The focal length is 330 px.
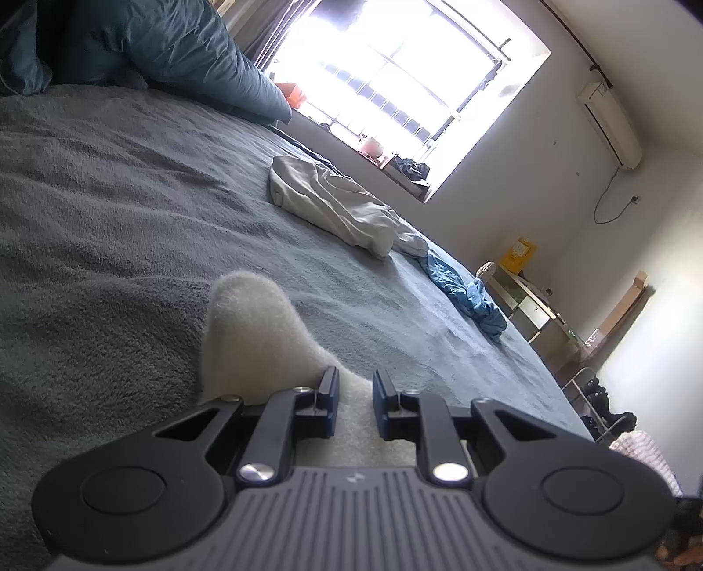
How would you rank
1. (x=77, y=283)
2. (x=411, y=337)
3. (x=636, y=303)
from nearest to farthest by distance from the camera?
(x=77, y=283) → (x=411, y=337) → (x=636, y=303)

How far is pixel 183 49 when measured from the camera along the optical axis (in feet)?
1.572

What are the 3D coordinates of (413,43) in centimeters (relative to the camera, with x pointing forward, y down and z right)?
(211.4, -218.3, 50.5)

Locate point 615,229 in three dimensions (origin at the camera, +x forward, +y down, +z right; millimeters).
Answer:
(1911, -564, 2035)

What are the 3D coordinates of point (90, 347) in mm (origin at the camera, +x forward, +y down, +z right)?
(112, 21, -119)

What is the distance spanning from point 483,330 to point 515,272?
67.50 inches

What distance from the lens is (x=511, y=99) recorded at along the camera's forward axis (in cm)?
179.4

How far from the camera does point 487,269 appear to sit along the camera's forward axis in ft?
5.551

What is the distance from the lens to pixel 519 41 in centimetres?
174.3

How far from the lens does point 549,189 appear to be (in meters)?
2.090

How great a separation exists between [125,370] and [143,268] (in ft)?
0.272

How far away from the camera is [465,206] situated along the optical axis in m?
2.140

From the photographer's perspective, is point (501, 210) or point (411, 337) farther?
point (501, 210)

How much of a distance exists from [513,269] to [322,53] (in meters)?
2.290

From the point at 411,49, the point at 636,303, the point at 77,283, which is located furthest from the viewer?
the point at 411,49

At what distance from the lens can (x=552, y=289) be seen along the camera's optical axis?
7.353 ft

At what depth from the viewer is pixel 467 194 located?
2108 mm

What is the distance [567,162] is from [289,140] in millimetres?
2120

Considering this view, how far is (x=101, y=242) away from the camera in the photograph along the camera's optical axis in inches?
6.42

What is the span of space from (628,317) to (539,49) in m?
2.065

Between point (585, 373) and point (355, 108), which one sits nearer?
point (585, 373)

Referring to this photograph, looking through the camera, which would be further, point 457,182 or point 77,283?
point 457,182

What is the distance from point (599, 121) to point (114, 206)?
293.6 cm
